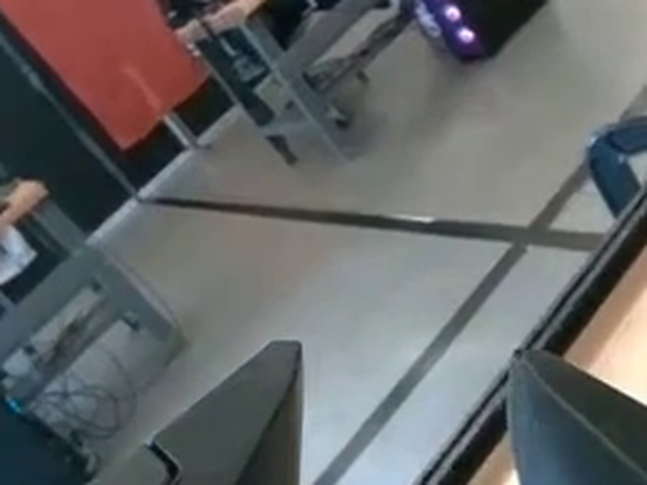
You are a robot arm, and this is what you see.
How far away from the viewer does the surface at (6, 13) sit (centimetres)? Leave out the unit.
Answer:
435.7
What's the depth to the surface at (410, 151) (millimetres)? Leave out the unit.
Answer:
3347
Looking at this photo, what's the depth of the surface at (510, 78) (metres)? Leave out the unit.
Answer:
3.294
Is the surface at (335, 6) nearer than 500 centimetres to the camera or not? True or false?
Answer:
true
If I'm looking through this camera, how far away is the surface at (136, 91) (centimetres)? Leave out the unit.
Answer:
463.7
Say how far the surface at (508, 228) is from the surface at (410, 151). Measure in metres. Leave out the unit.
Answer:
0.999
